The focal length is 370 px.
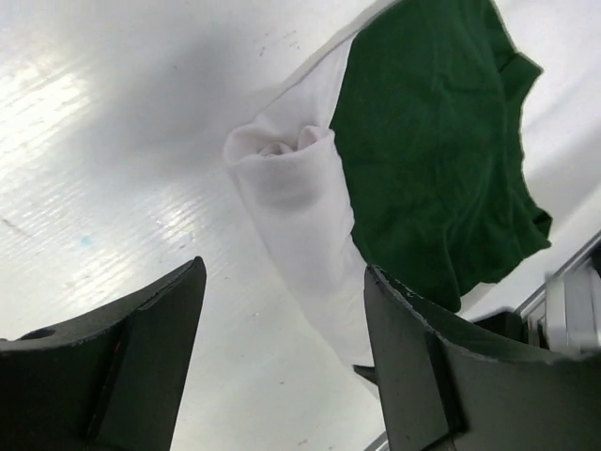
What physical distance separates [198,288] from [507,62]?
29.5 centimetres

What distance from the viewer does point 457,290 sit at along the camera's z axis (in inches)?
13.74

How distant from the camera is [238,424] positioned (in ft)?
0.99

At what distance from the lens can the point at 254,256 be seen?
0.833 feet

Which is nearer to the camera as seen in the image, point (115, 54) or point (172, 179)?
point (115, 54)

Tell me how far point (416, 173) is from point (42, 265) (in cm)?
25.4

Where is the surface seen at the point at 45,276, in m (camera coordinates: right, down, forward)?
(-0.140, 0.027, 0.200)

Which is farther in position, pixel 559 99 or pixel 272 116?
pixel 559 99

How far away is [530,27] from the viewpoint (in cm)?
29.1

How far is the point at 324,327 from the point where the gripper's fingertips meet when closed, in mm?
160

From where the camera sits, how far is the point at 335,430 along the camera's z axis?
362 mm

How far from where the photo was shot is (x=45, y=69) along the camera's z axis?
17.0 centimetres

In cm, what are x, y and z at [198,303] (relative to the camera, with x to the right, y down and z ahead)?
(-3.8, 2.9, 14.0)

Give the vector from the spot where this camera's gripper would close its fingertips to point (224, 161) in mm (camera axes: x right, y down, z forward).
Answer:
(-39, -58, 72)

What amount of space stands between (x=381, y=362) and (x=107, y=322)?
81mm

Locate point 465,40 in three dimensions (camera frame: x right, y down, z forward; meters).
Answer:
(0.118, -0.133, 0.259)

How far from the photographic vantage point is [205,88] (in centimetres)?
20.3

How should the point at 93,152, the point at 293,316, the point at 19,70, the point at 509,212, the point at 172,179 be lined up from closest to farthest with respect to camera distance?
the point at 19,70 → the point at 93,152 → the point at 172,179 → the point at 293,316 → the point at 509,212

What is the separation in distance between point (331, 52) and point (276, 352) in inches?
8.75

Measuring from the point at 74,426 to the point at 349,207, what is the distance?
212 millimetres

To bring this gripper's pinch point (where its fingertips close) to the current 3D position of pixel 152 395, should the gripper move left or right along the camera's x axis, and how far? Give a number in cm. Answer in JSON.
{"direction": "left", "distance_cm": 3.4}

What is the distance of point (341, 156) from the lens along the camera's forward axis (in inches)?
9.79

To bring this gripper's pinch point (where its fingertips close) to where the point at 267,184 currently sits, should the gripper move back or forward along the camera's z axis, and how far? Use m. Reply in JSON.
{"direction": "forward", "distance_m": 0.057}

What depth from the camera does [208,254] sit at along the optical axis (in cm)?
23.8

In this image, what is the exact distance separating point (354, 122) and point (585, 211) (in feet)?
1.16

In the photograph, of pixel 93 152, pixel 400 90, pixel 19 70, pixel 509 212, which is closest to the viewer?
pixel 19 70

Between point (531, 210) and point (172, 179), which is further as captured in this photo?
point (531, 210)
